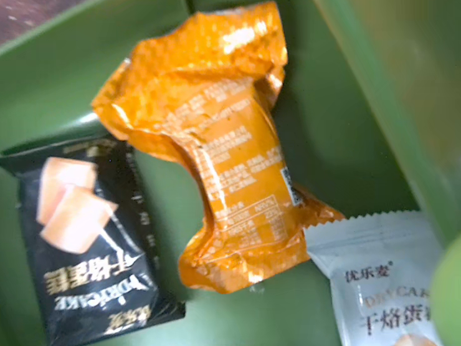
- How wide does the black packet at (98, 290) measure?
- around 1.8 inches
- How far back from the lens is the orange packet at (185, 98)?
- around 5.7 inches
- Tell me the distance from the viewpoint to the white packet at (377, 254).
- around 5.7 inches
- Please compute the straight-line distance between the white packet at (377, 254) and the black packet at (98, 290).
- around 4.0 inches
